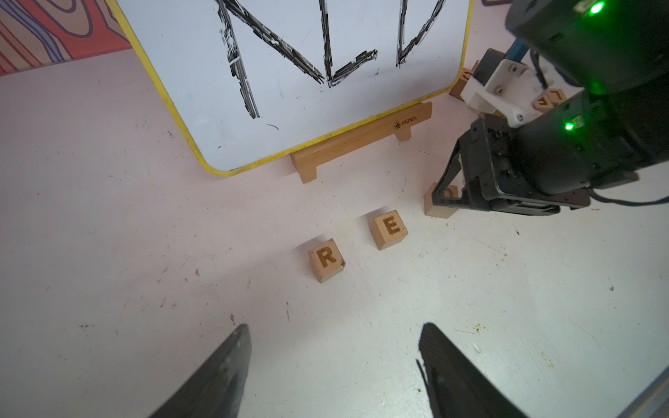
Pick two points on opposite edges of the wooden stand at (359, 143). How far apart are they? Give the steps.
True size ~ 18.3 cm
Opposite edges: (296, 169), (431, 115)
Apparent size = sqrt((431 - 296)**2 + (169 - 115)**2) = 145 px
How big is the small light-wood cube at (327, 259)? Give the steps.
True size ~ 3.0 cm
Opposite edges: (314, 267), (340, 253)
Apparent size = sqrt((340 - 314)**2 + (267 - 253)**2) = 30 px
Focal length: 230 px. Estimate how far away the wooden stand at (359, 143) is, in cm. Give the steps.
Depth = focal length * true size / apparent size = 230 * 18.3 / 145 = 29.0 cm
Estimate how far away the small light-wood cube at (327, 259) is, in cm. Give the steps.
Depth = focal length * true size / apparent size = 230 * 3.0 / 30 = 23.0 cm
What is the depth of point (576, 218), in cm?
31.0
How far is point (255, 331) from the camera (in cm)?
23.5
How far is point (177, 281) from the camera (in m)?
0.25
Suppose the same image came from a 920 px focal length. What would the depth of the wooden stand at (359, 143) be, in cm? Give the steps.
Depth = focal length * true size / apparent size = 920 * 18.3 / 145 = 116.1 cm
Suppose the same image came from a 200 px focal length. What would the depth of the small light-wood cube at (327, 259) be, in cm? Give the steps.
Depth = focal length * true size / apparent size = 200 * 3.0 / 30 = 20.0 cm
